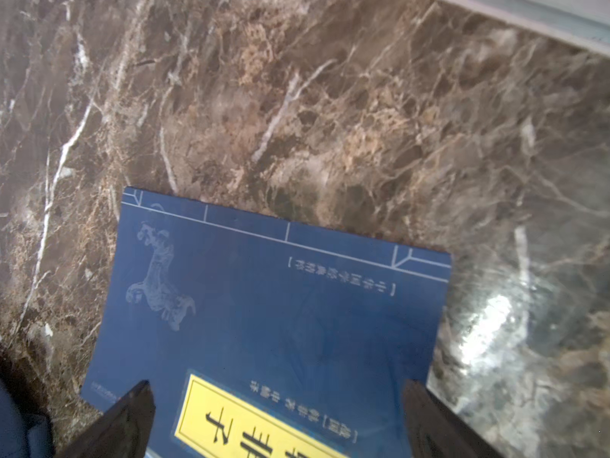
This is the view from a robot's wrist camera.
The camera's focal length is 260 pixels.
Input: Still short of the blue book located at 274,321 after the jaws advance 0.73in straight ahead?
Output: yes
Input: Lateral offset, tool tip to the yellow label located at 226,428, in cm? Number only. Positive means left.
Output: 2.4
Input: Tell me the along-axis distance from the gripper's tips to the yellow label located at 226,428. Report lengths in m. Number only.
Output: 0.014
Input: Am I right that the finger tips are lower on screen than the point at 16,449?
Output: no
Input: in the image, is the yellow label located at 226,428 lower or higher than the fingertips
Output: lower
